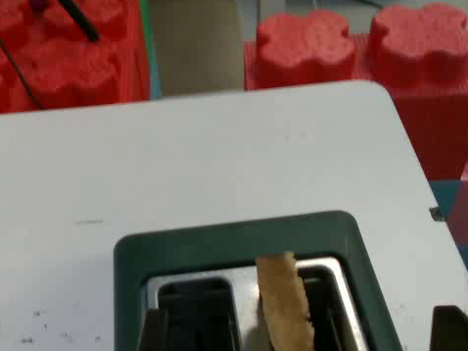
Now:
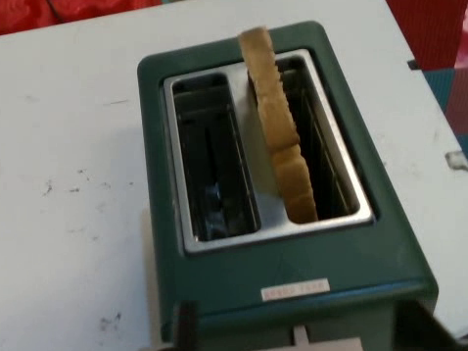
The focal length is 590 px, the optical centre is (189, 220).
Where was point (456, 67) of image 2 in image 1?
[463, 179]
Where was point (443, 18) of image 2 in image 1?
[453, 130]
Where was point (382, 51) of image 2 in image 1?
[400, 191]
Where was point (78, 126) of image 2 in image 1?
[41, 249]
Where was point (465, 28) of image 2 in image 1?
out of view
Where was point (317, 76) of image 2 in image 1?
[353, 306]
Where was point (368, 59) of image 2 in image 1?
[384, 199]
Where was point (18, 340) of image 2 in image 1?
out of view
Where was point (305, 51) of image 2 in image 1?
[335, 260]
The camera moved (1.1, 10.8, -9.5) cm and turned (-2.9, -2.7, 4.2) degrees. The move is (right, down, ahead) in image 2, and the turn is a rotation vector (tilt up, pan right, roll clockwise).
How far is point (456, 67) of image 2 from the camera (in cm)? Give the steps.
Same point in image 1: (463, 179)
Lens distortion: small
Without the rotation = (463, 179) rotated by (2.9, 2.7, -4.2) degrees = (494, 126)
Parallax in y = 126 − 67 = 59 px
Pixels from centre = 126 − 220 = -94 px
Depth = (focal length × move down − pixels from centre × move ahead) / parallax = (590 × 10.8 − (-94) × (-9.5)) / 59 = (6372 − 893) / 59 = 5479 / 59 = 92.9 cm
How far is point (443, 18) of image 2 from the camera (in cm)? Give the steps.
Same point in image 1: (453, 130)
Lens distortion: small
Without the rotation = (453, 130) rotated by (2.9, 2.7, -4.2) degrees = (481, 76)
Parallax in y = 76 − 18 = 58 px
Pixels from centre = 76 − 220 = -144 px
Depth = (focal length × move down − pixels from centre × move ahead) / parallax = (590 × 10.8 − (-144) × (-9.5)) / 58 = (6372 − 1368) / 58 = 5004 / 58 = 86.3 cm
